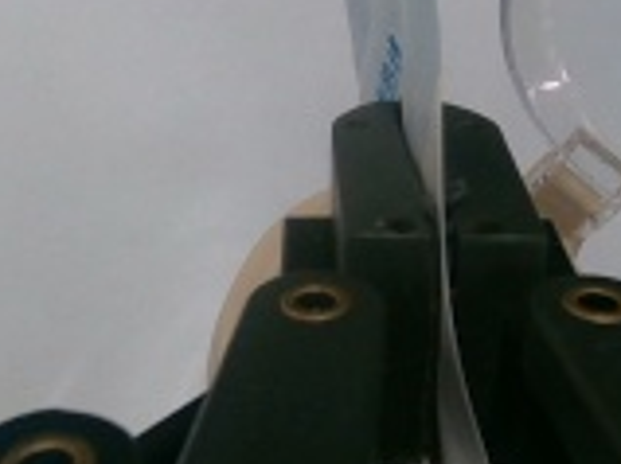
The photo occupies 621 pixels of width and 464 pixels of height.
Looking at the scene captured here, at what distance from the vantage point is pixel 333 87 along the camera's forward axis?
0.293 meters

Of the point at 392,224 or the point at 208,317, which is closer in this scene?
the point at 392,224

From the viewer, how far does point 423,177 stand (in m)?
0.099

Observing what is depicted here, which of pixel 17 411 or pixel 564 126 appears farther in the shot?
pixel 17 411

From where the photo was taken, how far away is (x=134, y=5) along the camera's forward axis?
289 millimetres

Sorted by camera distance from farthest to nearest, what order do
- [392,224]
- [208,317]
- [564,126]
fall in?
[208,317] > [564,126] > [392,224]

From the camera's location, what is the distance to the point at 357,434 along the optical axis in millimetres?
63

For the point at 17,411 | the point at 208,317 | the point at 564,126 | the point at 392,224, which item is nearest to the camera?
the point at 392,224

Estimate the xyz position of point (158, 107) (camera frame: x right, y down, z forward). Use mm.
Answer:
(-49, -41, 275)

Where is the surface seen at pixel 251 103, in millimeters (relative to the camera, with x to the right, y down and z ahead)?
(-19, -43, 283)

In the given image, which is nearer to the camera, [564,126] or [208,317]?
[564,126]

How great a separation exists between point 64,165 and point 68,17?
5.5cm

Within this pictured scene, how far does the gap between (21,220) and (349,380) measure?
20.3 cm

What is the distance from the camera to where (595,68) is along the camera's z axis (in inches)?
12.65

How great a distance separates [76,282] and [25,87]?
0.221 ft

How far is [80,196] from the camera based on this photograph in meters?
0.258

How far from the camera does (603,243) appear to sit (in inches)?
11.42

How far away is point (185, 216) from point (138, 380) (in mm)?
52

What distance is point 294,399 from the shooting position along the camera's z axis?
0.067 metres

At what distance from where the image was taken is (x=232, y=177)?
0.271 meters

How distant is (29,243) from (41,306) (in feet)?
0.064

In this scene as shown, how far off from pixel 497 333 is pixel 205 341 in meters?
0.168

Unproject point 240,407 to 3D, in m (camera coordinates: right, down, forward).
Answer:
(-0.005, 0.013, 0.066)
